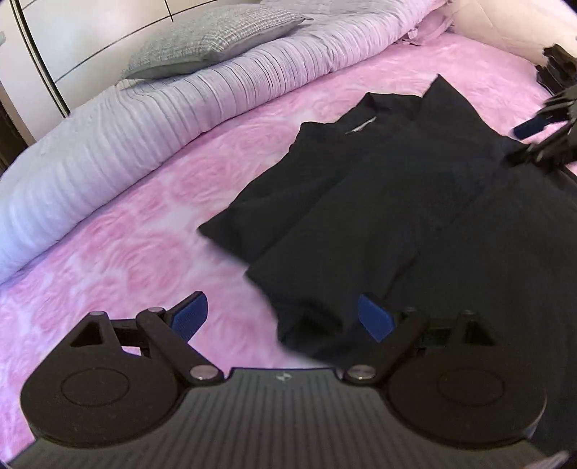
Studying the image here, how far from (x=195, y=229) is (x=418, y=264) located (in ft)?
0.862

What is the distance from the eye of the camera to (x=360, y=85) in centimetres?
49.4

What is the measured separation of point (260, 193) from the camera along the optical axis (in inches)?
13.09

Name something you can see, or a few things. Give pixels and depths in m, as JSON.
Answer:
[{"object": "black garment", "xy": [390, 202], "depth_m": 0.287}, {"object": "rolled pale lilac duvet", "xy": [152, 119], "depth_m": 0.385}, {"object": "grey pillow", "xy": [213, 40], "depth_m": 0.401}, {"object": "pink bedspread", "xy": [152, 224], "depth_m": 0.353}]

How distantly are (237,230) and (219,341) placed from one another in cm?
12.5

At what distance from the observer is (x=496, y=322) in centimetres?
18.0

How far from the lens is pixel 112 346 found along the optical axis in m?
0.070

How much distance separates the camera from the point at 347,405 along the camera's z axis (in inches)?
2.08

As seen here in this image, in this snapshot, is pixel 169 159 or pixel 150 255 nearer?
pixel 150 255

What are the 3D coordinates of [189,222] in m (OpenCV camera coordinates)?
(-0.129, -0.018, 0.341)

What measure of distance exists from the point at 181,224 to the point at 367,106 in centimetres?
35.2

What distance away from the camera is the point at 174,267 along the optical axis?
0.302m

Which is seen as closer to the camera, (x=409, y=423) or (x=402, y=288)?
(x=409, y=423)

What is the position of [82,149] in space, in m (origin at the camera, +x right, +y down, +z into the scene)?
(-0.345, -0.146, 0.338)

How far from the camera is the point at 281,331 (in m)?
0.228

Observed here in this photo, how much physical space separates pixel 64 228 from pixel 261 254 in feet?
1.227

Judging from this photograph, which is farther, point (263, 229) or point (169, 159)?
point (169, 159)

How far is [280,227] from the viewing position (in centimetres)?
29.5
